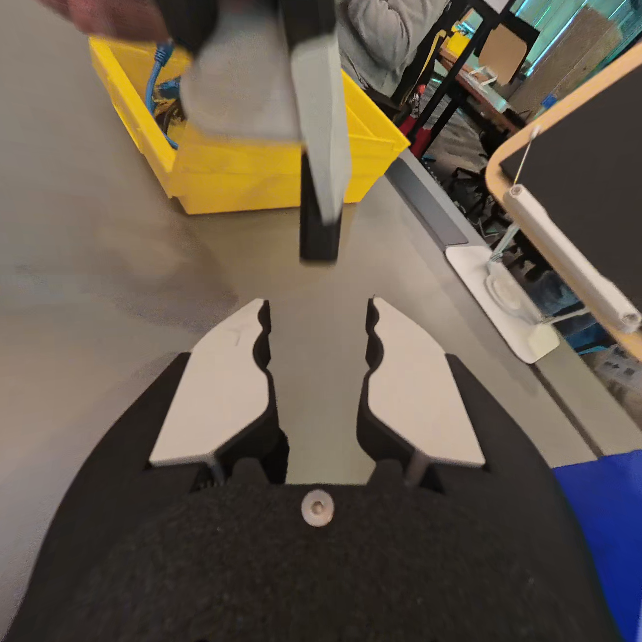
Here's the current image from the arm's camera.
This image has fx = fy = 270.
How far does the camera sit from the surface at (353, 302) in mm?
314 millimetres
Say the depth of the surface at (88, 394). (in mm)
170 millimetres
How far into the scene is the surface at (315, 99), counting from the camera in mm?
90 millimetres
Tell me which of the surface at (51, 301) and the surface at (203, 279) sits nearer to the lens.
the surface at (51, 301)
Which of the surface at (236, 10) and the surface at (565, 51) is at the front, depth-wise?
the surface at (236, 10)
